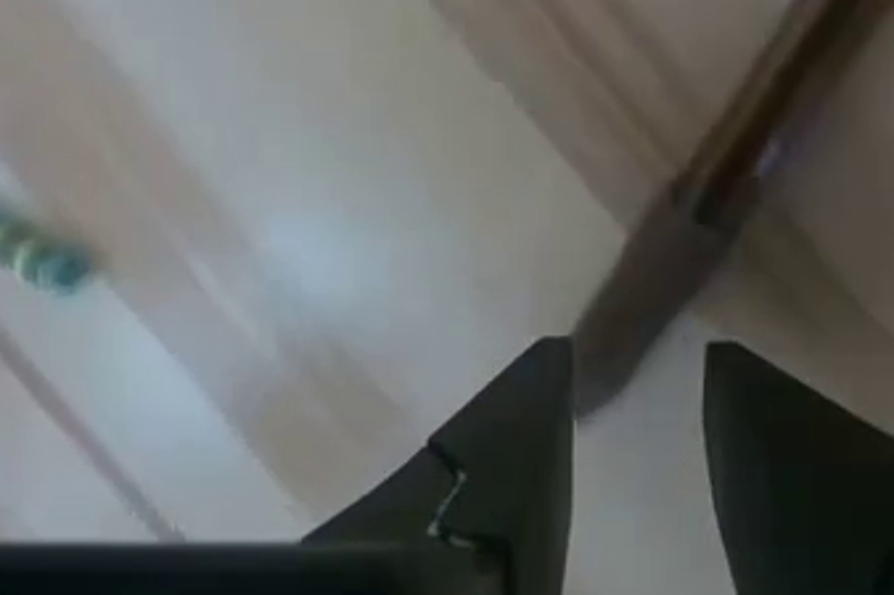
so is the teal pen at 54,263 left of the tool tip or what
yes
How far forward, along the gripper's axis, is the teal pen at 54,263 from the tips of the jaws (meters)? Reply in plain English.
In the gripper's forward direction, the gap from the tips to the teal pen at 54,263 measures 0.050 meters.
